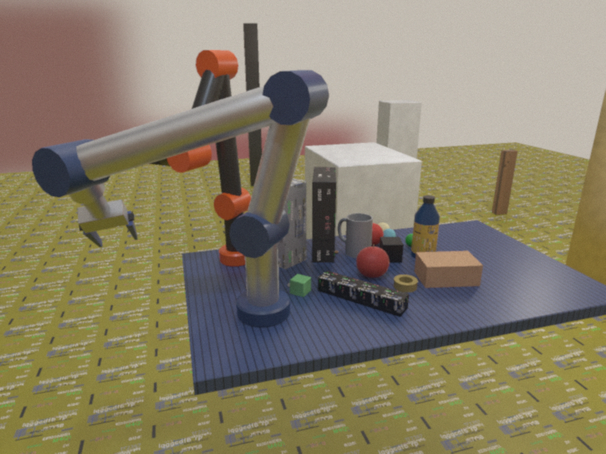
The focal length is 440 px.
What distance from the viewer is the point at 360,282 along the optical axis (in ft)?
3.19

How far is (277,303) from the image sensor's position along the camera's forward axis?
35.18 inches

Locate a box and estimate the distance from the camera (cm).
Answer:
(323, 214), 110.6 cm

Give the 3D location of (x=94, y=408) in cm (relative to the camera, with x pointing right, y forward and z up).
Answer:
(-73.9, 156.4, -64.2)

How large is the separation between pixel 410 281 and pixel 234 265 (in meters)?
0.44

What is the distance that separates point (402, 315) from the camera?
91.5 centimetres

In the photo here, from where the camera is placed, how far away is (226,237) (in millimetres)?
1127

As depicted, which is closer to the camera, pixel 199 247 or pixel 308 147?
pixel 308 147

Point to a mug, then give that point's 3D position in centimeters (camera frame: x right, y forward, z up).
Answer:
(356,233), at (14.0, 115.5, -1.7)

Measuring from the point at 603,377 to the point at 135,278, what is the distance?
2265mm

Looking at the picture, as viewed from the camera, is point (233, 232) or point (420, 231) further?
point (420, 231)

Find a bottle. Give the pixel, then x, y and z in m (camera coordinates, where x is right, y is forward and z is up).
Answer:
(426,227), at (0.315, 1.132, -0.001)

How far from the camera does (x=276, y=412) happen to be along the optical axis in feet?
5.06

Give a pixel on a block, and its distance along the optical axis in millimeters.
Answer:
[300,285], 977 millimeters

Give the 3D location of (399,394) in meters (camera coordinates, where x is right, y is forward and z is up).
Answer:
(0.355, 1.624, -0.617)

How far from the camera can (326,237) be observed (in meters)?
1.13

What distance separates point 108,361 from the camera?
5.931ft

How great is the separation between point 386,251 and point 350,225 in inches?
4.53

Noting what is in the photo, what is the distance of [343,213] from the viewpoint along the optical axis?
7.116ft

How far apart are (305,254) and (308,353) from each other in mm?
399

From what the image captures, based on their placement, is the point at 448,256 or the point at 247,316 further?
the point at 448,256
